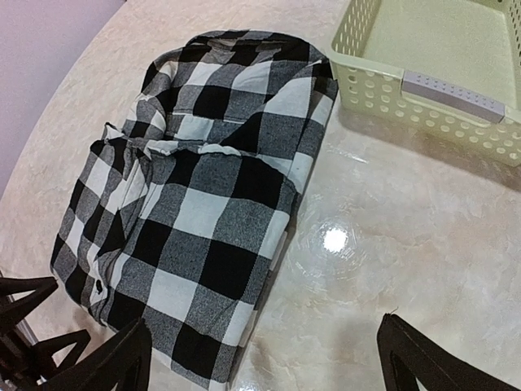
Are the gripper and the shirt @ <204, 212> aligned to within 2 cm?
No
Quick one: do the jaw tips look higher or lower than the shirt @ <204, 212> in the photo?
Lower
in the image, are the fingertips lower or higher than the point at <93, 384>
Higher
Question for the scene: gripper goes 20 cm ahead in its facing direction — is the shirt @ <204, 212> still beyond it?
No
